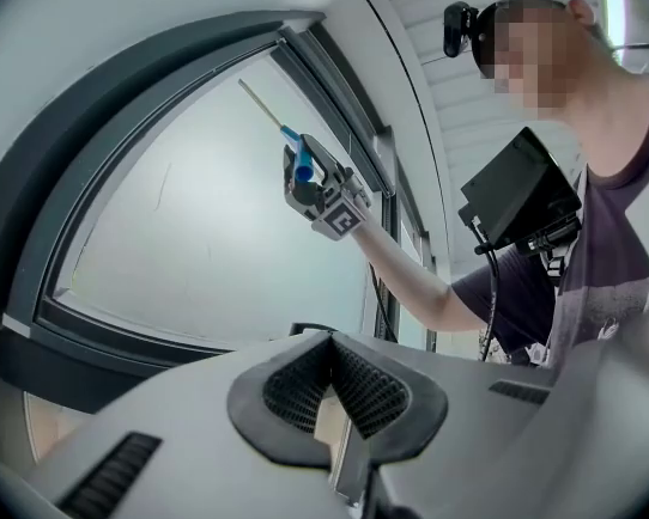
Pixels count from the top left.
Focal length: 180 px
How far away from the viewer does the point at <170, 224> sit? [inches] Approx. 8.8 inches
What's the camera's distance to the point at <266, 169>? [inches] Approx. 14.8 inches
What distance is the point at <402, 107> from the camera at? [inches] Approx. 38.2 inches
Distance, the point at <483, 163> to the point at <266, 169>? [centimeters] Approx. 224.3 centimeters
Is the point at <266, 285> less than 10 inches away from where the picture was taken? Nope
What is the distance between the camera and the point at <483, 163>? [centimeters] Approx. 138.3 centimeters
